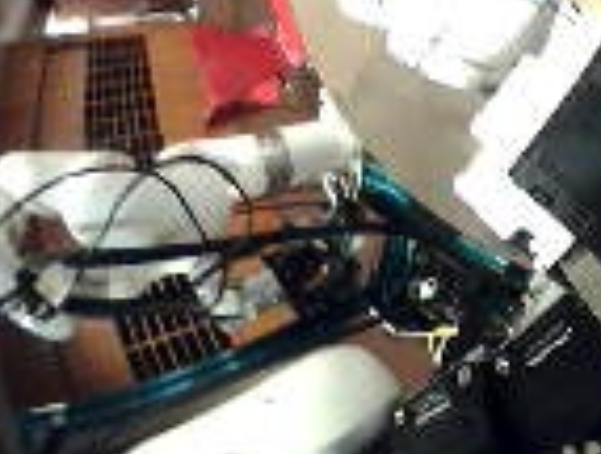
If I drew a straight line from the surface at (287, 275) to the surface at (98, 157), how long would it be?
Somewhere around 40.8 cm.
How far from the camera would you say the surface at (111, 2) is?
Close to 399.2 cm.
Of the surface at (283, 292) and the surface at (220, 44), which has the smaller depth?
Should be the surface at (283, 292).
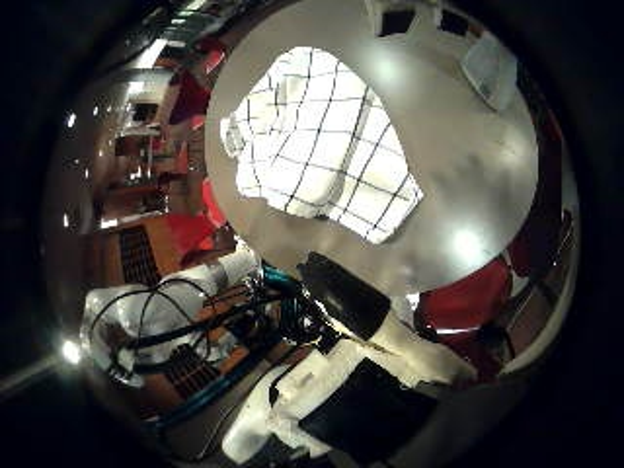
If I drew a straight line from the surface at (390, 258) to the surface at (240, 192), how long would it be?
Somewhere around 36.6 cm.
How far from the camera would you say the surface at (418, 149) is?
Close to 16.8 cm.
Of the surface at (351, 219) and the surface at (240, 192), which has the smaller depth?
Should be the surface at (351, 219).
